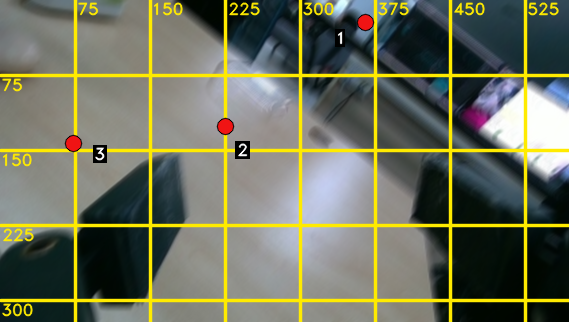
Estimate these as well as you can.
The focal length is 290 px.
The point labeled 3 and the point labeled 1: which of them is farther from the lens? the point labeled 1
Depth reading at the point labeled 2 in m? approx. 0.388 m
